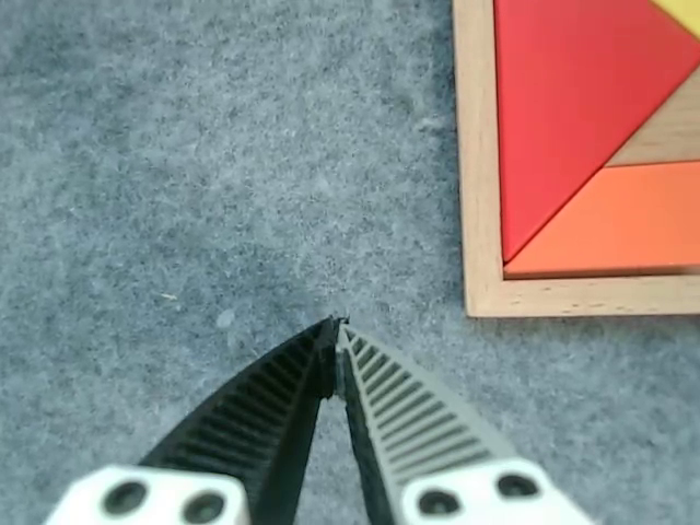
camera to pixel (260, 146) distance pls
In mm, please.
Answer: ~147 millimeters
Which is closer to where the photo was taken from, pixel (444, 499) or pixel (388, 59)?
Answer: pixel (444, 499)
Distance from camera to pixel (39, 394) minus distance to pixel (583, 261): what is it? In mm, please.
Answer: ~37 millimeters
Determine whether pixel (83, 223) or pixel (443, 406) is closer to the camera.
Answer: pixel (443, 406)
